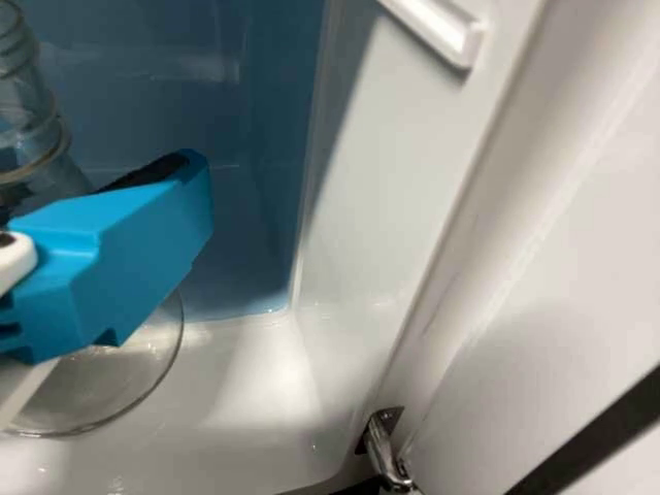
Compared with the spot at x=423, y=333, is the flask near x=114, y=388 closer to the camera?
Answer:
nope
